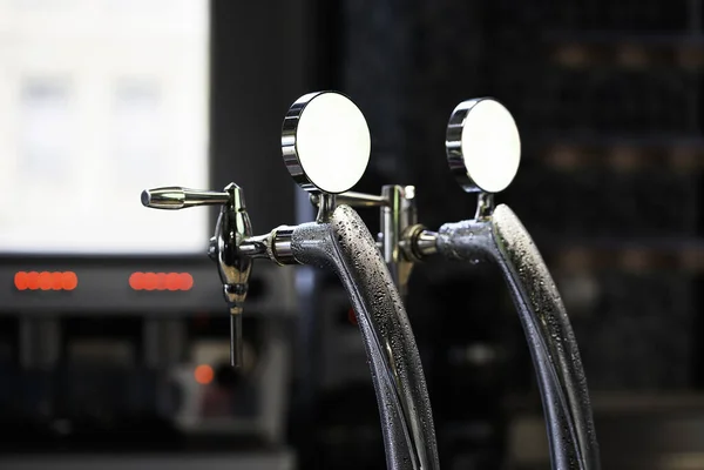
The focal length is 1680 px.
> I'm checking: the tap nozzle at (220, 244) further than 0.74 meters from the camera?
A. No
B. Yes
B
> I want to know how far the point at (239, 226) is from the camera.
A. 1.1 meters
B. 1.6 meters
B
> What distance is there between the point at (298, 242) and the tap nozzle at (220, 244)?
A. 0.2 meters
B. 0.1 meters
B
> Say the depth of the point at (298, 242).
A. 11.5 meters
B. 1.5 meters
C. 5.9 meters
D. 3.0 meters
B
> Depth of the point at (465, 142) from the viewer?
A. 0.6 meters
B. 1.6 meters
C. 1.0 meters
D. 2.5 meters
B
